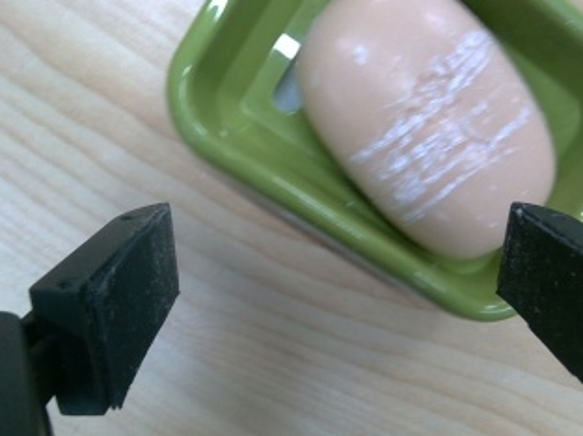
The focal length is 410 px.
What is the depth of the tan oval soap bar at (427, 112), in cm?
11.6
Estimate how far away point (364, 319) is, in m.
0.160
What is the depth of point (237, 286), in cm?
15.4
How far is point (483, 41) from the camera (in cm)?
11.1
